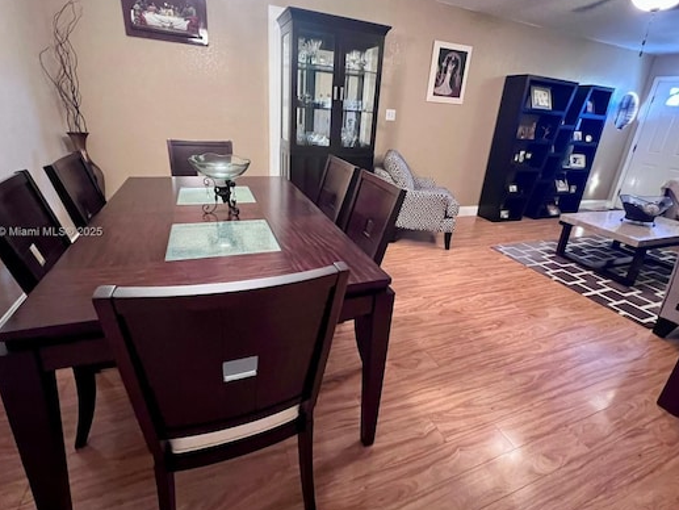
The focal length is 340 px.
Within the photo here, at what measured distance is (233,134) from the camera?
306 cm

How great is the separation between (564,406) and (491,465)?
554 mm

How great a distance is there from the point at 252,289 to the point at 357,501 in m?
1.00

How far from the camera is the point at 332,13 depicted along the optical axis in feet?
9.71

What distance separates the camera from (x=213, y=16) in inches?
105

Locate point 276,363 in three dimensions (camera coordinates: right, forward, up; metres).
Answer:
(-0.14, 0.79, -0.24)

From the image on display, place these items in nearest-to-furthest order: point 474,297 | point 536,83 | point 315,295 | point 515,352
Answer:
point 315,295, point 515,352, point 474,297, point 536,83

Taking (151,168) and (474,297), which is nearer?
(474,297)

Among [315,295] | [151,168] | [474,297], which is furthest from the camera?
[151,168]

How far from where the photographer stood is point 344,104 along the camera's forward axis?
3049 millimetres

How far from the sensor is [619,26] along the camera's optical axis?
349cm

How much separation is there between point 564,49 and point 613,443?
4.63 meters

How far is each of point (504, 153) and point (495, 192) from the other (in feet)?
1.63

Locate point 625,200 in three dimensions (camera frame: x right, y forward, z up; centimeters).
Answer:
(256, 286, 49)

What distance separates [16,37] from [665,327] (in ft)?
14.5

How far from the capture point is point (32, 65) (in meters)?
2.26

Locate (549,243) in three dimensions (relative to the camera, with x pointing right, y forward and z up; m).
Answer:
(2.31, 3.60, 0.13)

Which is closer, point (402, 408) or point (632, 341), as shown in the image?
point (402, 408)

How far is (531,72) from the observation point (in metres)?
4.01

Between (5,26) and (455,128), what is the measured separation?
3.89 metres

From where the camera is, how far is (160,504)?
934mm

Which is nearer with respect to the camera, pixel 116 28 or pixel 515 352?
pixel 515 352

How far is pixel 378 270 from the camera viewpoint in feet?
3.54
